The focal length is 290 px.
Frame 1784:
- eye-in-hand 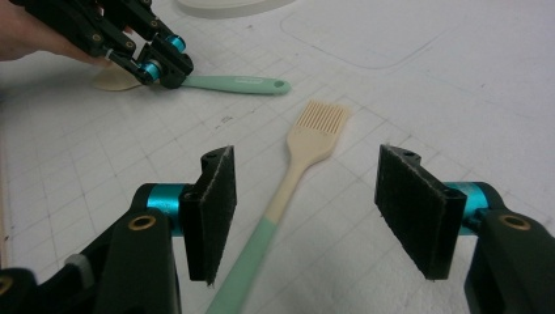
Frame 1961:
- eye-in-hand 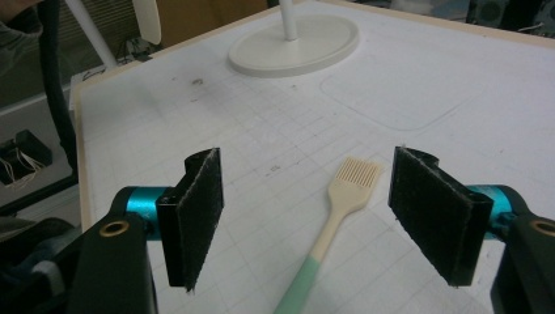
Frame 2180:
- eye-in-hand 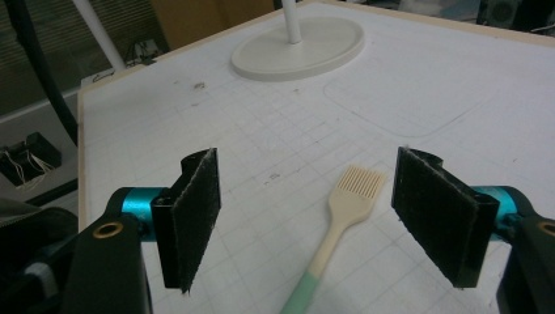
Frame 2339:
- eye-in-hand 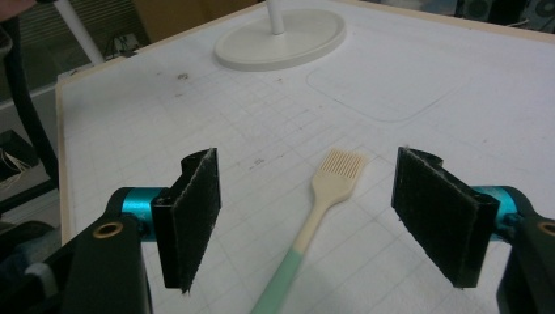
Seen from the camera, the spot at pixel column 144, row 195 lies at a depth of 8 cm.
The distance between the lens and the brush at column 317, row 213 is 20 cm.
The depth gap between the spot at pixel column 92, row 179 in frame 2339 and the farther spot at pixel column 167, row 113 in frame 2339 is 7 cm.
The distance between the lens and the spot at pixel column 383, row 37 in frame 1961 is 42 cm.
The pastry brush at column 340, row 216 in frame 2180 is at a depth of 20 cm.
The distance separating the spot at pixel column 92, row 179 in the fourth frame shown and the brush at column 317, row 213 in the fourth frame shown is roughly 23 cm.
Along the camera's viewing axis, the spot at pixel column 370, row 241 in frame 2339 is 18 cm out.
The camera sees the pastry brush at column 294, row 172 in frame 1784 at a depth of 17 cm.
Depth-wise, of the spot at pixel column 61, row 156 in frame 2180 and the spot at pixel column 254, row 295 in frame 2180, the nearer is the spot at pixel column 254, row 295 in frame 2180.
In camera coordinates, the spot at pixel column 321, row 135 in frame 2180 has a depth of 28 cm.
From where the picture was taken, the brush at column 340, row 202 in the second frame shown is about 21 cm away.
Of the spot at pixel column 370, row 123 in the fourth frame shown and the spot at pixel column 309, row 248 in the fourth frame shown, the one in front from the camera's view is the spot at pixel column 309, row 248 in the fourth frame shown.
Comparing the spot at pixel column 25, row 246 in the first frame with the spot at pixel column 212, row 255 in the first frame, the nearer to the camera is the spot at pixel column 212, row 255 in the first frame.
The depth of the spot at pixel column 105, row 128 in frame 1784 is 24 cm.
